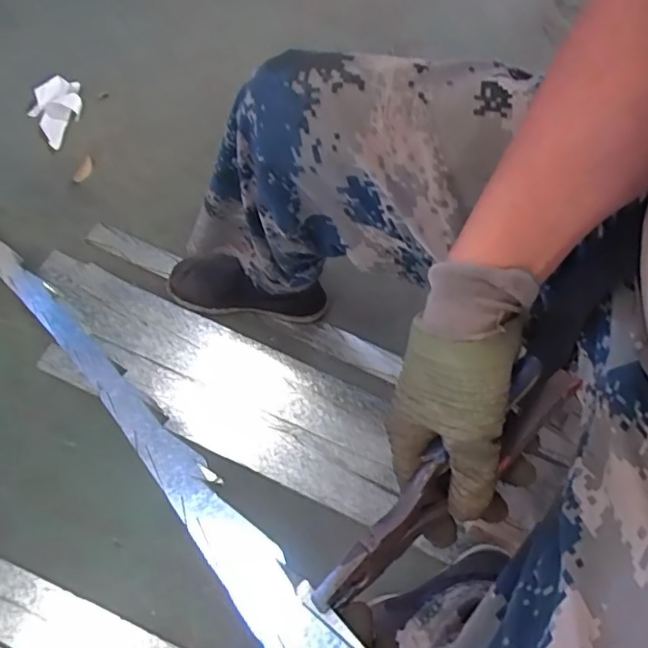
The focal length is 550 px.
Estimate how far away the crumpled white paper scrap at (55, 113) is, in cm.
111.2
